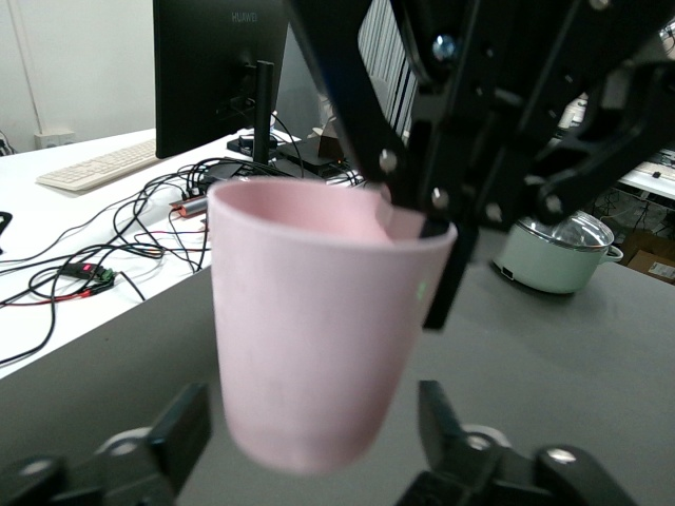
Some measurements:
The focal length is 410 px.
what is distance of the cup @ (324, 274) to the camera approx. 104 millimetres
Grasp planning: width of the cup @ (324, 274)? approx. 63 millimetres
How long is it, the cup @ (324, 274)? approx. 104 millimetres
